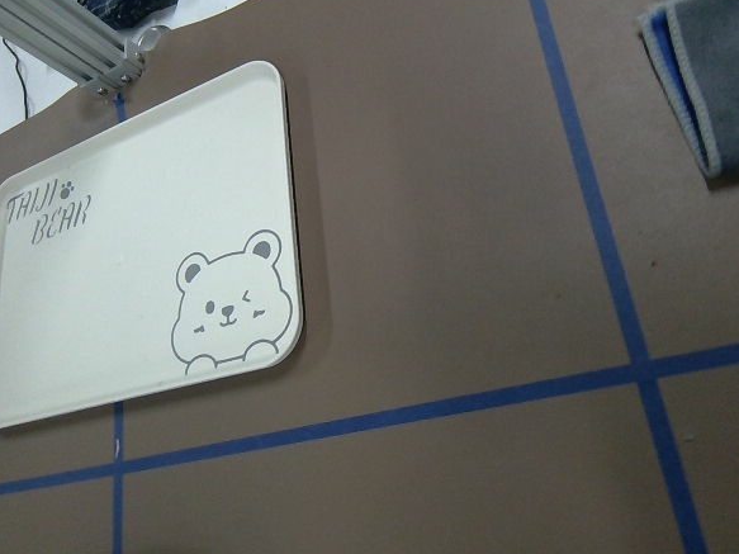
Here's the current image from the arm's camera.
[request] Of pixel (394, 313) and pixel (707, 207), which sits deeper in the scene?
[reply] pixel (394, 313)
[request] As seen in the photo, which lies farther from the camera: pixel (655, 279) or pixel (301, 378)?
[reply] pixel (301, 378)
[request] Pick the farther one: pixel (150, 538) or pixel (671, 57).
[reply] pixel (150, 538)
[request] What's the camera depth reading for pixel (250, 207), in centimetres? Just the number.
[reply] 46.9
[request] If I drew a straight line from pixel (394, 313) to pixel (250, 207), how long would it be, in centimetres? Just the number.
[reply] 15.9
